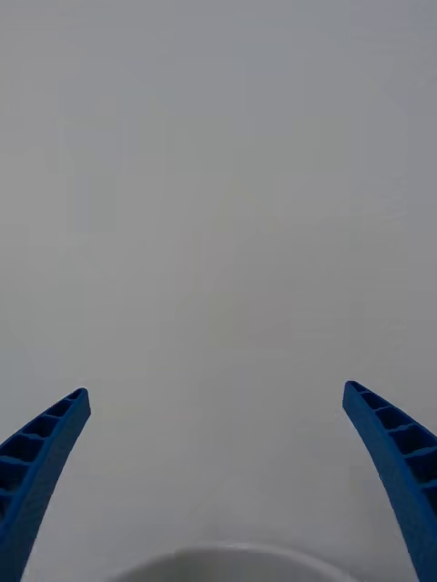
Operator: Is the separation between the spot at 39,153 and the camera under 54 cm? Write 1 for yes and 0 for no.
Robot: 1
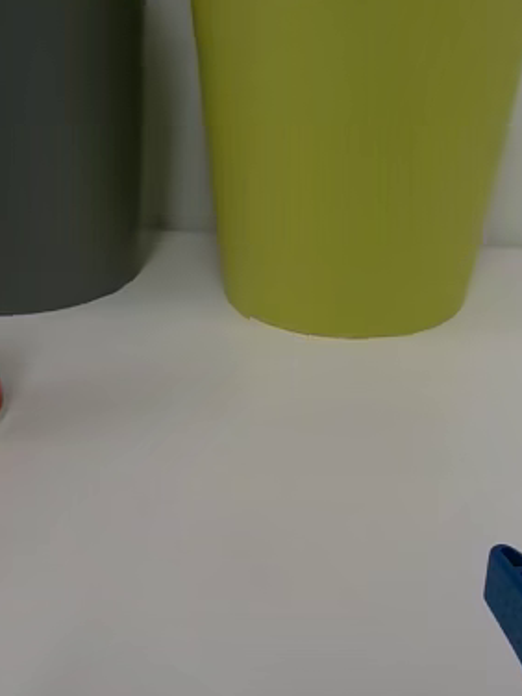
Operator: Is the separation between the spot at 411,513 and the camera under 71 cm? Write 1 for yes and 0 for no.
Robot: 1
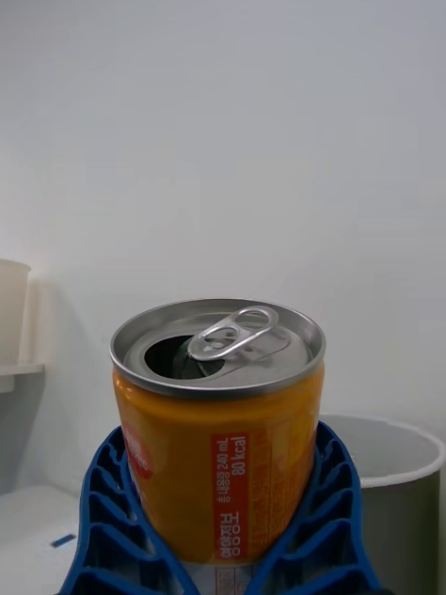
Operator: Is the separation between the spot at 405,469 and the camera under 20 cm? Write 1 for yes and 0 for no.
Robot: 0
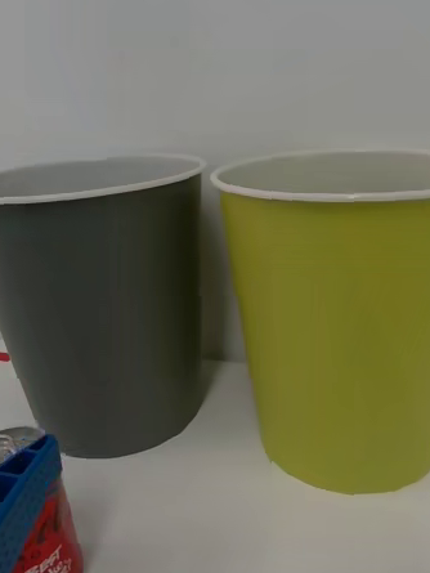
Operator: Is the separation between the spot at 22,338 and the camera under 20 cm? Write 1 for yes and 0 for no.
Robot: 0
